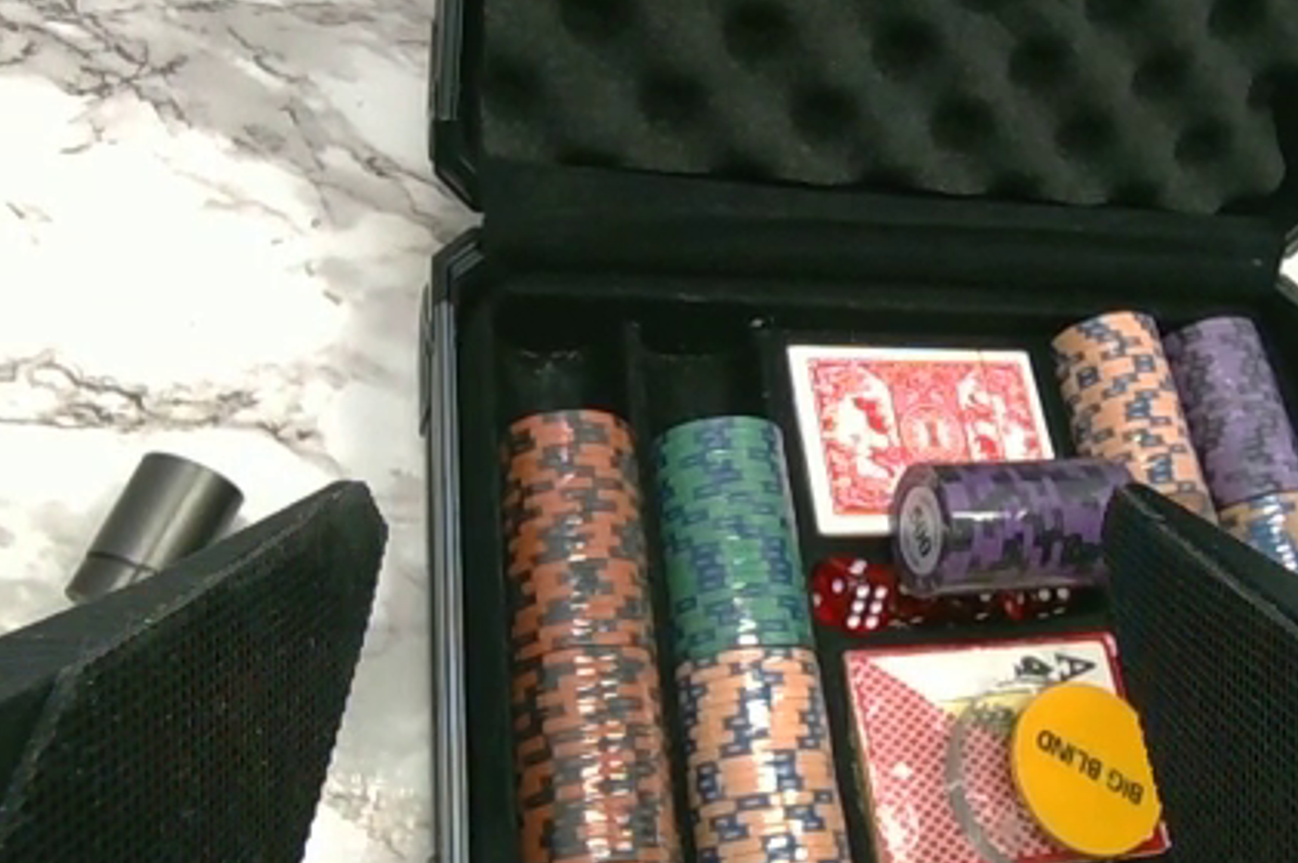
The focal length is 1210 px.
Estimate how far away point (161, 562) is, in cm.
30.5
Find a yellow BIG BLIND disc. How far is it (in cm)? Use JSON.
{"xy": [1086, 790], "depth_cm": 33.5}
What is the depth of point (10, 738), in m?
0.079
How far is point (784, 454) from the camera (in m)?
0.376
